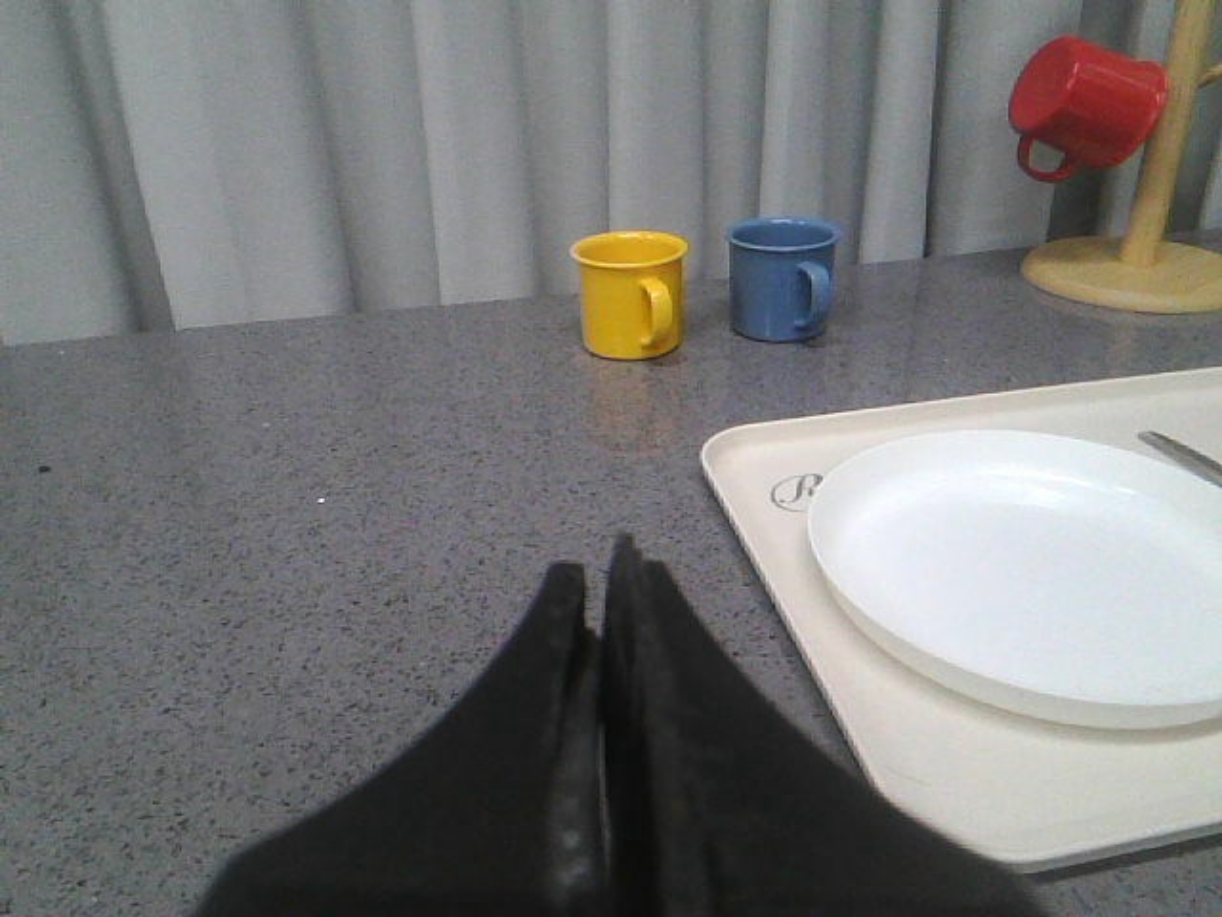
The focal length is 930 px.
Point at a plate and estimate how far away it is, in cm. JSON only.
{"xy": [1037, 572], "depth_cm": 38.6}
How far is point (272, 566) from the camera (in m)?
0.418
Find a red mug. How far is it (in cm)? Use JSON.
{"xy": [1083, 100], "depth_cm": 61.7}
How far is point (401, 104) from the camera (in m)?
0.672
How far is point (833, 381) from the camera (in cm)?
57.5
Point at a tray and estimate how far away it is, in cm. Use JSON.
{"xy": [1037, 793], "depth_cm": 29.0}
